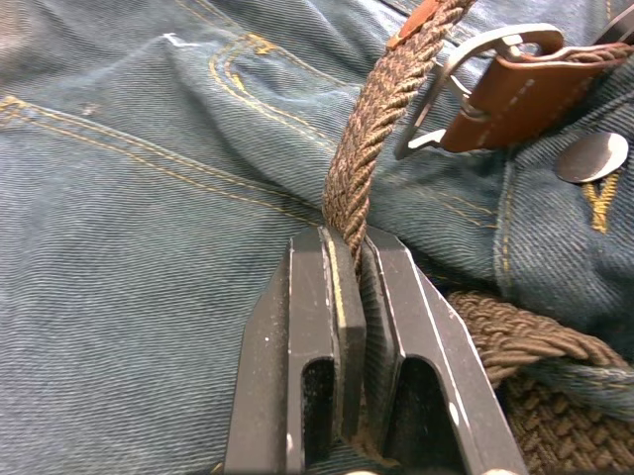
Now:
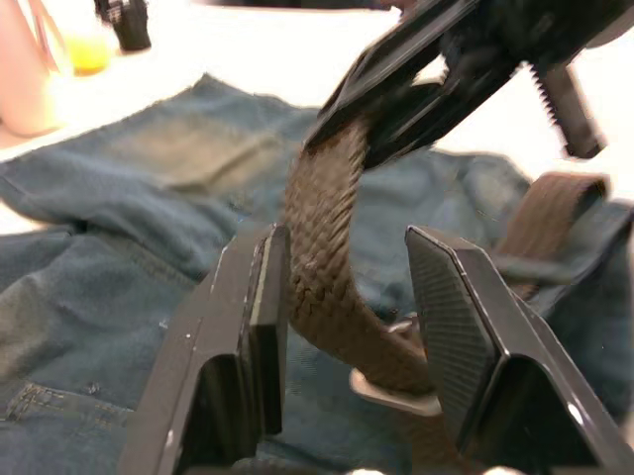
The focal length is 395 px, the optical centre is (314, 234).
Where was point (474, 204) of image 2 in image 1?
out of view
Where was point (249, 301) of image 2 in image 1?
on the gripper
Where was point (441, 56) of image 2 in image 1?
out of view
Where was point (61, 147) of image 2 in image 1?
out of view
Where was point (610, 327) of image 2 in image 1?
out of view
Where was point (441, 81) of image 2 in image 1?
out of view
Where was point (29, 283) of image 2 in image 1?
out of view
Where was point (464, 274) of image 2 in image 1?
on the gripper
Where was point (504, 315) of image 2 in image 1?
on the gripper
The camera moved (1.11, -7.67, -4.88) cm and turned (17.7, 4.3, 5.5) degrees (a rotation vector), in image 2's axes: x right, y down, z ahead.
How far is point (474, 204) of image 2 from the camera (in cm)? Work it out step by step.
In image 1: out of view, so can't triangulate
Depth by eye ≈ 31.5 cm
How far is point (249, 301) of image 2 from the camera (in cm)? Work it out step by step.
In image 1: it moves with the camera, so can't triangulate
Depth by eye ≈ 6.5 cm
